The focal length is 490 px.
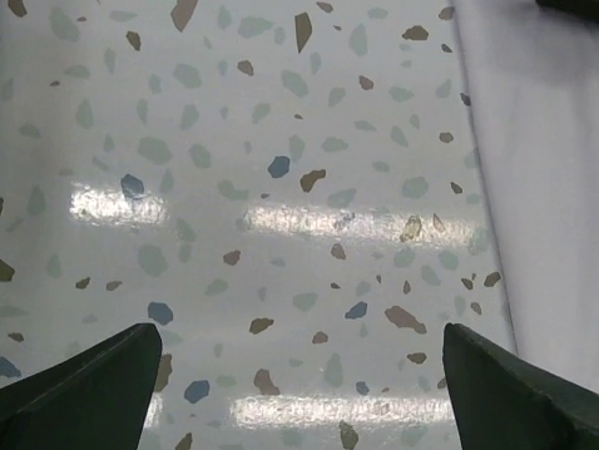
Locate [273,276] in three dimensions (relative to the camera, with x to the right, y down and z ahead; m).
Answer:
(-0.016, 0.032, 0.303)

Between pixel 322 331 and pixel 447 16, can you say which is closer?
pixel 322 331

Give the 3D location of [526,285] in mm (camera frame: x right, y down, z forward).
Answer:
(159, 42, 331)

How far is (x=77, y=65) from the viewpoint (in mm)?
297

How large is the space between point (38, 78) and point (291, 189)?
0.522 ft

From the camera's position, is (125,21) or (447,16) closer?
(125,21)

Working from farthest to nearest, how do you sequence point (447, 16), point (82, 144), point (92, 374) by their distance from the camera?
point (447, 16) → point (82, 144) → point (92, 374)

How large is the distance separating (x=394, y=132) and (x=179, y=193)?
0.472 feet

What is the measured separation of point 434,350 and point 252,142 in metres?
0.179

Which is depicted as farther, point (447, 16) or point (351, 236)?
point (447, 16)

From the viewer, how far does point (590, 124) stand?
352 mm

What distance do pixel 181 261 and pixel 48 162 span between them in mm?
93

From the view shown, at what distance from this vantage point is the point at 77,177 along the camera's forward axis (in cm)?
29.0

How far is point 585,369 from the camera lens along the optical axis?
33.2 centimetres

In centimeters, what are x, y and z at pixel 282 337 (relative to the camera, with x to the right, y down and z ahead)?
(-1.0, 7.0, 30.0)

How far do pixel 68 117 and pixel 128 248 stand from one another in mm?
84

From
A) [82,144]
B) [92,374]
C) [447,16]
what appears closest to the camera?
[92,374]

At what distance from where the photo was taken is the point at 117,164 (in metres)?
0.295

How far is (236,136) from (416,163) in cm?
12.0

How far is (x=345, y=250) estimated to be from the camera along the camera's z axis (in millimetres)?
312

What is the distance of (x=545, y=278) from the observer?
1.095 ft

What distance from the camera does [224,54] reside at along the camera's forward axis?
0.312m

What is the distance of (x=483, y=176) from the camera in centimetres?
33.4
